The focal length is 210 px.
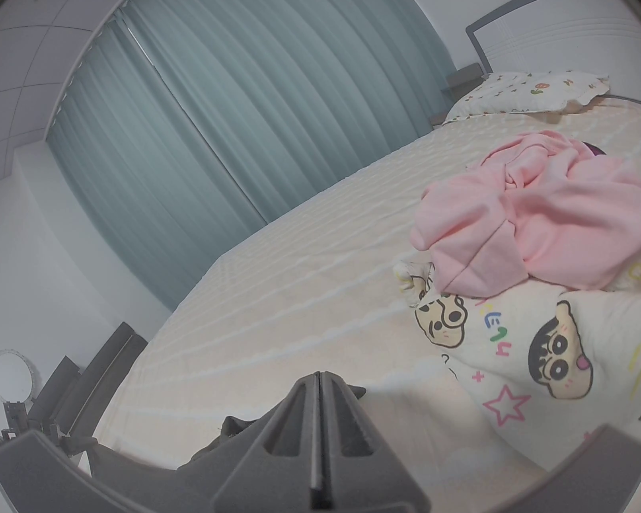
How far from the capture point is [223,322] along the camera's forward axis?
1.351ft

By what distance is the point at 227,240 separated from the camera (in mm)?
1580

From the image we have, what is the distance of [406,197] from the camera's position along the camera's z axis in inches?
16.38

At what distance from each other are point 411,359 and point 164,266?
2263 mm

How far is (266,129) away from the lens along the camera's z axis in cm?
120.1

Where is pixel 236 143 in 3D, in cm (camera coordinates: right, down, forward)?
(-55.8, -76.5, 124.0)

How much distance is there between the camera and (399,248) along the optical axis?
28.6cm

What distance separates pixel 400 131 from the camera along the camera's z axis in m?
1.193

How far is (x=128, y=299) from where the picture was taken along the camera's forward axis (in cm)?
161.6

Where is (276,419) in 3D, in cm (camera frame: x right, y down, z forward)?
(-1.4, 5.4, 5.6)

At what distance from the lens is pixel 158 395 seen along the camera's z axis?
30.1 centimetres

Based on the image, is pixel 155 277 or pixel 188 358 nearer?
pixel 188 358

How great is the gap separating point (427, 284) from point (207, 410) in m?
0.313

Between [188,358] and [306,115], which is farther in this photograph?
[306,115]

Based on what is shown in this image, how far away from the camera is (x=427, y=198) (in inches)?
6.06

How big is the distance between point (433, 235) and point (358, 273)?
0.546 ft

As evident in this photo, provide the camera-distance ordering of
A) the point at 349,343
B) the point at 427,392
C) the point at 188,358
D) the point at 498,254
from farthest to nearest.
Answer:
the point at 188,358 → the point at 349,343 → the point at 427,392 → the point at 498,254

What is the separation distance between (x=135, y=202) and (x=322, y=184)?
164.0 cm

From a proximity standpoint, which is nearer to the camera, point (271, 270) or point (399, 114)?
point (271, 270)

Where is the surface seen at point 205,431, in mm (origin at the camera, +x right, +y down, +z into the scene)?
(-143, 217, 183)

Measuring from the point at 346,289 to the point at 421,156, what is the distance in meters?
0.586

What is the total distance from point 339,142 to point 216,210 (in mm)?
1016

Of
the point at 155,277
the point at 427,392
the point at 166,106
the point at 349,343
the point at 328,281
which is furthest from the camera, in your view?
the point at 155,277
